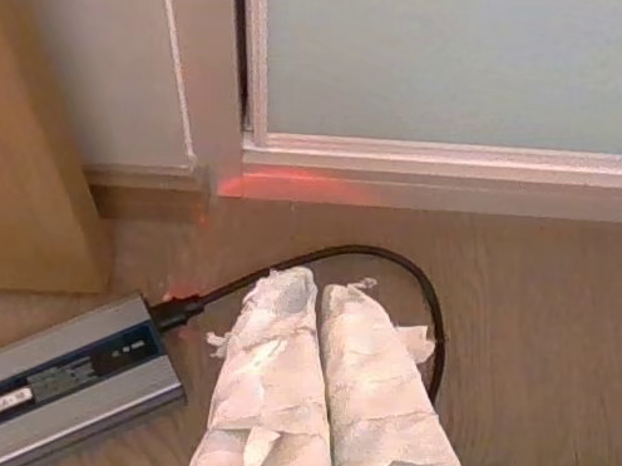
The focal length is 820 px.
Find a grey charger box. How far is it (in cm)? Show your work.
Pixel: (64, 385)
Endpoints: (24, 340), (68, 449)
Size in the image = √((68 - 24)² + (449 - 340)²) = 118 px
True size ≈ 10.5 cm
Distance from the camera = focal length × true size / size in the image = 820 × 10.5 / 118 = 73.0 cm
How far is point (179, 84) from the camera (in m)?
0.691
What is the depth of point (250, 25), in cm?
65.4
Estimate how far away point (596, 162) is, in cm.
76.6
